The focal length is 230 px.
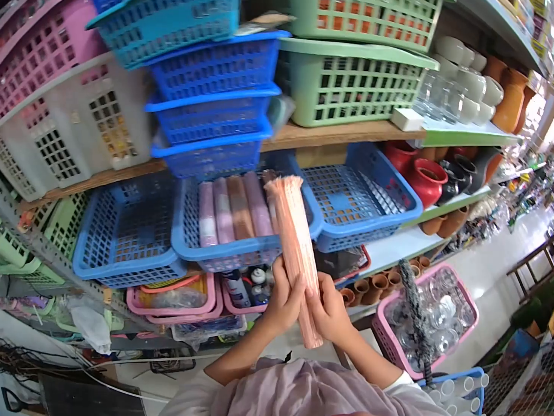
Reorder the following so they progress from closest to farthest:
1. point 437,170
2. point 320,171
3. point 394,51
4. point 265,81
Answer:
point 265,81, point 394,51, point 437,170, point 320,171

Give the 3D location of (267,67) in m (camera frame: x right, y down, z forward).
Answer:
(-0.009, -0.128, 0.183)

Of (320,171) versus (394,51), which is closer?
(394,51)

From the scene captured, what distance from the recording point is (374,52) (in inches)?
8.93

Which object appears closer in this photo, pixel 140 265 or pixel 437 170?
pixel 140 265

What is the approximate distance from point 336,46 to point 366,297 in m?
1.365

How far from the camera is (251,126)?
0.232 meters

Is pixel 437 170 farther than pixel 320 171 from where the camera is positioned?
No

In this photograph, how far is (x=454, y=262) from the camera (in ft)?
5.958

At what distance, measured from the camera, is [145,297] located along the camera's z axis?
68.3 cm

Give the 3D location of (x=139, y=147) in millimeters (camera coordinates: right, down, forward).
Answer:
(-181, -80, 258)

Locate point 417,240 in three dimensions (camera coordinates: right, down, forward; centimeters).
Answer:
(80.4, 18.4, 114.2)

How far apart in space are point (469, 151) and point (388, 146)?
1.479ft

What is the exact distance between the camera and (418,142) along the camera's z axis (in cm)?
39.9

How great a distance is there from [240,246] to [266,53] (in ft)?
1.096

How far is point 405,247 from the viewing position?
1133 mm

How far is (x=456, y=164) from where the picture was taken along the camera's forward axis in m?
0.660

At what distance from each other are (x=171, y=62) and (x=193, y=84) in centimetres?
3.1

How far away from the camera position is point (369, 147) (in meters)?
0.707

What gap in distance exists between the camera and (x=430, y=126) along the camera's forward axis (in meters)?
0.428

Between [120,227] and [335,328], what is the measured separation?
676 millimetres

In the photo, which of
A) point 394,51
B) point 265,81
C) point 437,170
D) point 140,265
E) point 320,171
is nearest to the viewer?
point 265,81

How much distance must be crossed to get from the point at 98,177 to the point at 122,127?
0.097 metres
